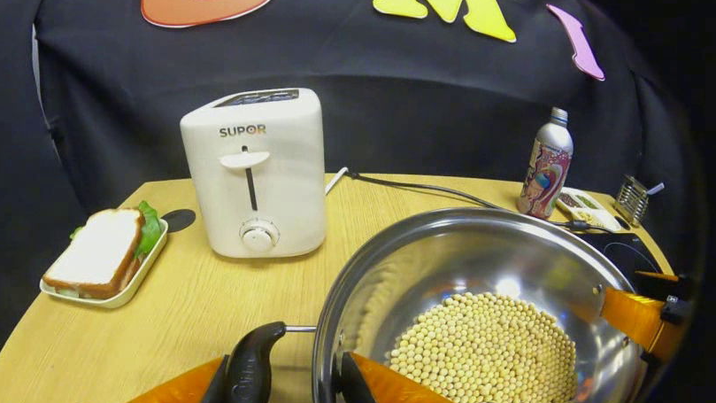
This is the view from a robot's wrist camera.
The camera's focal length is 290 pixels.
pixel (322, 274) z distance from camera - 9.5 inches.
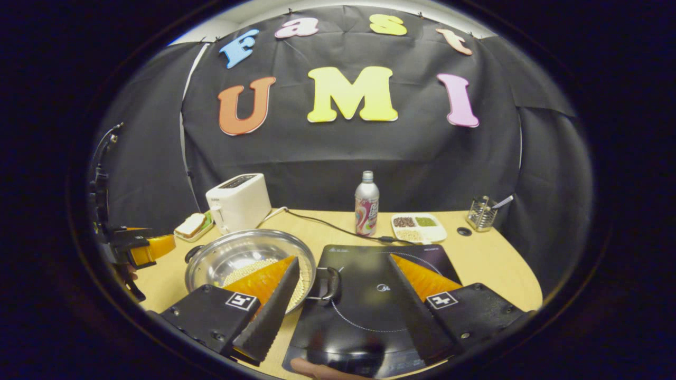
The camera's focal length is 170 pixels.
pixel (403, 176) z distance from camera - 25.8 inches.
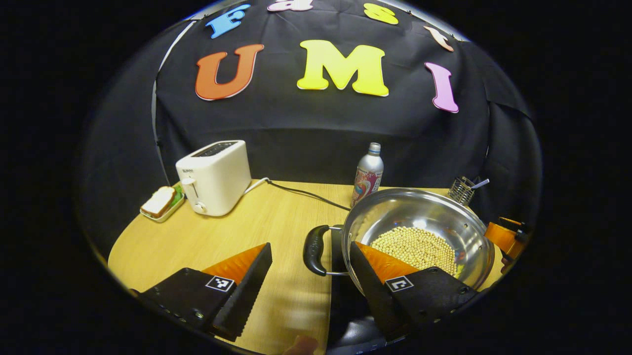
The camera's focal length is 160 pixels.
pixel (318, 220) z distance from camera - 13.4 inches.
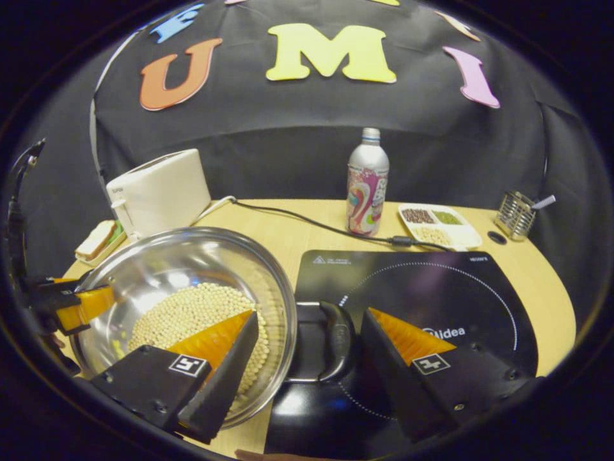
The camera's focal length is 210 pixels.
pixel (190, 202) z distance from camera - 15.0 inches.
